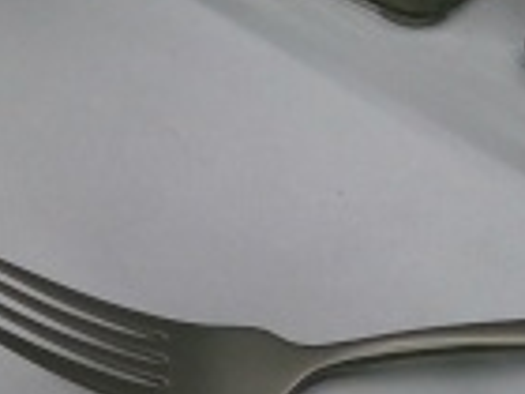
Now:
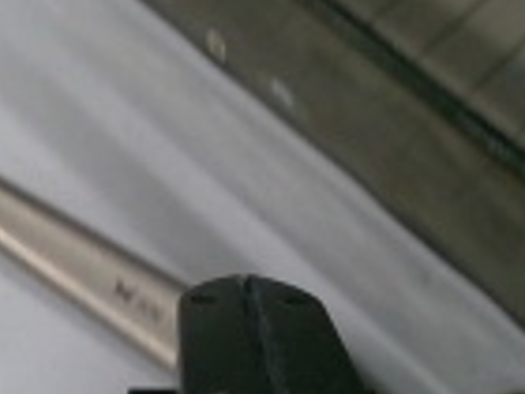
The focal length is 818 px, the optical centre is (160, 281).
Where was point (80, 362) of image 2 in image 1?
out of view
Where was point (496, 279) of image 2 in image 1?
out of view
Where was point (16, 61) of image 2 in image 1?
out of view
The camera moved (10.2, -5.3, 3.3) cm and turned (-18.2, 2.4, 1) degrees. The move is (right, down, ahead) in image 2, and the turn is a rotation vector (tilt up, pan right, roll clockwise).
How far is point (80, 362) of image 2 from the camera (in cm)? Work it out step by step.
Match in image 1: out of view, so can't triangulate
Depth by eye ≈ 12.0 cm
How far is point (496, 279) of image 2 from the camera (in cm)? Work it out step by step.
Match in image 1: out of view, so can't triangulate
Depth by eye ≈ 11.5 cm
